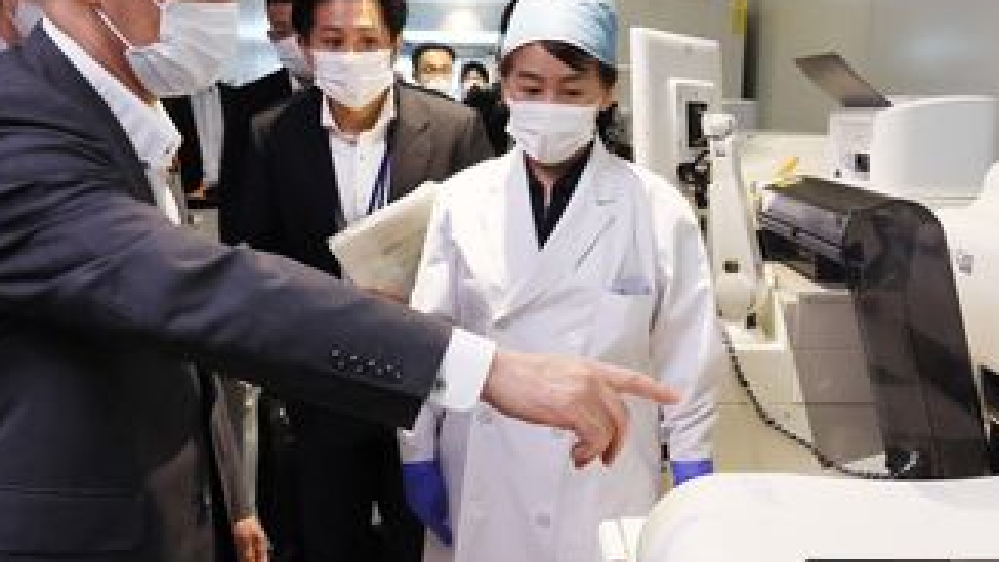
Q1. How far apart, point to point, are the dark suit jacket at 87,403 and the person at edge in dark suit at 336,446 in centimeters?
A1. 105 cm

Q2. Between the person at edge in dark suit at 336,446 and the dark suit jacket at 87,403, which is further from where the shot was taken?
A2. The person at edge in dark suit

